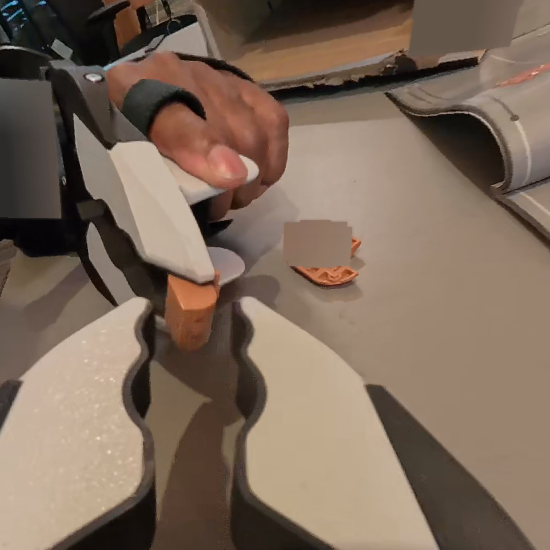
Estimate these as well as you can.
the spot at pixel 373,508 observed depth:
6.9 cm
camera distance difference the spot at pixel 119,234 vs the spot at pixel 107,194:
2.5 cm
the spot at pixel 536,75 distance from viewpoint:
25.8 cm
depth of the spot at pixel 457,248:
24.0 cm
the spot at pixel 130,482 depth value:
6.6 cm
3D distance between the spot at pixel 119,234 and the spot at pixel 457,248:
15.7 cm
